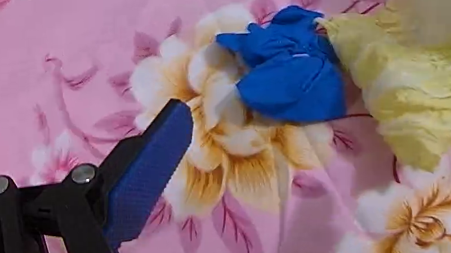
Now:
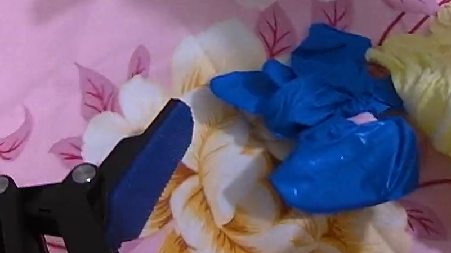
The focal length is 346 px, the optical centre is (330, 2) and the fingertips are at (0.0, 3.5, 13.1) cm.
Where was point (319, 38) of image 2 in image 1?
[288, 13]
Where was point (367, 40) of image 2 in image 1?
[322, 15]
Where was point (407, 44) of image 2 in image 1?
[352, 19]
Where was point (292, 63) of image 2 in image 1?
[267, 26]
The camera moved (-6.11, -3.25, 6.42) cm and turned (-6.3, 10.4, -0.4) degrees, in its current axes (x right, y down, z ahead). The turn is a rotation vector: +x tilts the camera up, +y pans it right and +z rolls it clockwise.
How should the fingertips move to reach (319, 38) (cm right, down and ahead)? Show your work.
Same point in image 1: (288, 13)
Lens distortion: small
With the camera's turn undone = (288, 13) rotated by (6.3, -10.4, 0.4) degrees = (222, -26)
Disparity in x = 222 - 319 = -97 px
Pixels from centre = 222 - 330 = -108 px
Depth = (focal length * move right - pixels from centre * move ahead) / disparity = (346 * (-6.11) - (-108) * 6.42) / (-97) = (-2114.06 - (-693.36)) / (-97) = -1420.7 / (-97) = 14.6 cm
Right of the camera = (x - centre x) * depth / focal length = (319 - 330) * 14.6 / 346 = -0.5 cm
Down from the camera = (y - centre y) * depth / focal length = (38 - 2) * 14.6 / 346 = 1.5 cm
From the fingertips = (right, down, depth) - fingertips = (-0.5, 1.5, 14.6) - (0.0, 3.5, 13.1) = (-0.5, -2.0, 1.5) cm
If I closed now, would that point be between the fingertips? no
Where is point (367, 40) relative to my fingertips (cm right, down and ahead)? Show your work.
Same point in image 1: (322, 15)
Lens distortion: small
With the camera's turn undone = (322, 15) rotated by (6.3, -10.4, 0.4) degrees = (258, -24)
Disparity in x = 258 - 367 = -109 px
Pixels from centre = 258 - 330 = -72 px
Depth = (focal length * move right - pixels from centre * move ahead) / disparity = (346 * (-6.11) - (-72) * 6.42) / (-109) = (-2114.06 - (-462.24)) / (-109) = -1651.82 / (-109) = 15.2 cm
Right of the camera = (x - centre x) * depth / focal length = (367 - 330) * 15.2 / 346 = 1.6 cm
Down from the camera = (y - centre y) * depth / focal length = (40 - 2) * 15.2 / 346 = 1.7 cm
From the fingertips = (right, down, depth) - fingertips = (1.6, 1.7, 15.2) - (0.0, 3.5, 13.1) = (1.6, -1.8, 2.1) cm
If I closed now, would that point be between the fingertips? no
